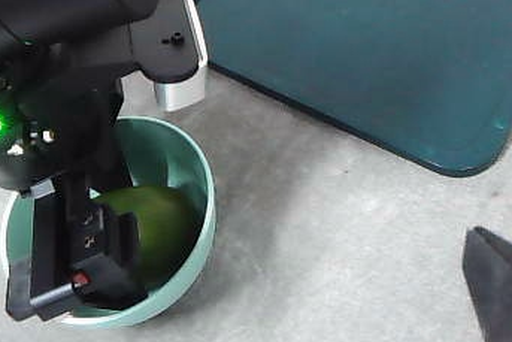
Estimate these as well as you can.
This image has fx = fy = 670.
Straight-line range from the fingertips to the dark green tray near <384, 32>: 35.0 centimeters.
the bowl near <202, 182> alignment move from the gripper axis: 0.8 centimeters to the left, 11.1 centimeters down.
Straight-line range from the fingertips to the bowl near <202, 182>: 25.0 centimeters.
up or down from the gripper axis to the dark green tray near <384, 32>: Down.
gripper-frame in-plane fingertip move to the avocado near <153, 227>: 3.4 centimeters to the left, 12.3 centimeters down.
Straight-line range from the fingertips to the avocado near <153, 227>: 23.6 centimeters.
